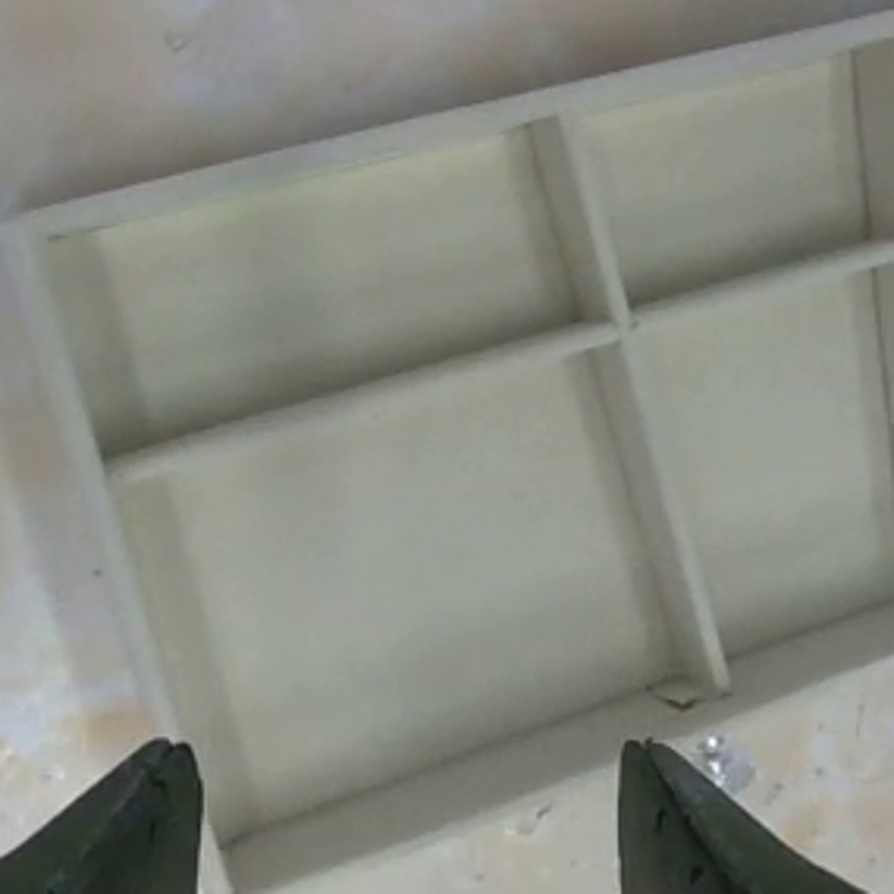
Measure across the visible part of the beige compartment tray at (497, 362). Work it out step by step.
True span ≈ 13.4 cm
Edge pixels: (549, 93), (707, 726)
Apparent span = √((707 − 549)² + (726 − 93)²) = 652 px
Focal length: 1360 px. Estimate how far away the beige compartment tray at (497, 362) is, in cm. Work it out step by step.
Distance = focal length × true span / apparent span = 1360 × 13.4 / 652 = 28.0 cm
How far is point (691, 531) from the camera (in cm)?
30.2
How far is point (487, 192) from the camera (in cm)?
27.1
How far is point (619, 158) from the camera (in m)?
0.279
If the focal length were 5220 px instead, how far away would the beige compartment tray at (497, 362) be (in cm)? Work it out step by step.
Distance = focal length × true span / apparent span = 5220 × 13.4 / 652 = 107.3 cm
